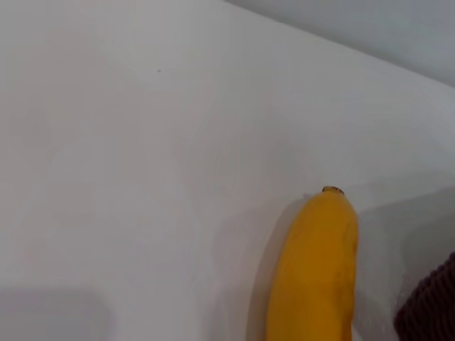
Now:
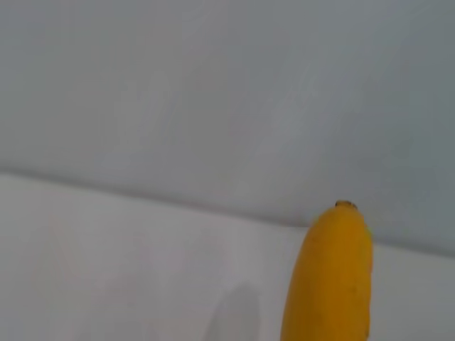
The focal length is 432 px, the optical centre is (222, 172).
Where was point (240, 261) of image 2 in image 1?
[171, 33]
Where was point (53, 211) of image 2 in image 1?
out of view
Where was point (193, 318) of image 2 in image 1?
[108, 77]
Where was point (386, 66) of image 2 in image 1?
out of view
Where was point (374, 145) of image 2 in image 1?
out of view
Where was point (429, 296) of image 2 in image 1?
[367, 100]
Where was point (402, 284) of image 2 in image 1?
[342, 85]
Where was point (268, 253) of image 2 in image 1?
[205, 32]
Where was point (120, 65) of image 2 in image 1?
out of view
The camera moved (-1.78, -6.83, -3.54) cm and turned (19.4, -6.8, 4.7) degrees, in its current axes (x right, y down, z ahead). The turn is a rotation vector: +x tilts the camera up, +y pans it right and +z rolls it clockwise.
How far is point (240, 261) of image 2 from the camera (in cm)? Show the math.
In image 1: (171, 33)
Lens distortion: small
With the camera's turn undone = (171, 33) rotated by (-19.4, 6.8, -4.7) degrees = (219, 187)
Disparity in y = 187 - 261 = -74 px
Pixels from centre = 187 - 172 = 15 px
Depth = (focal length * move down - pixels from centre * move ahead) / disparity = (432 * (-6.83) - 15 * (-3.54)) / (-74) = (-2950.56 - (-53.1)) / (-74) = -2897.46 / (-74) = 39.2 cm
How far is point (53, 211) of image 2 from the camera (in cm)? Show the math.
In image 1: out of view, so can't triangulate
Depth by eye ~ 35.7 cm
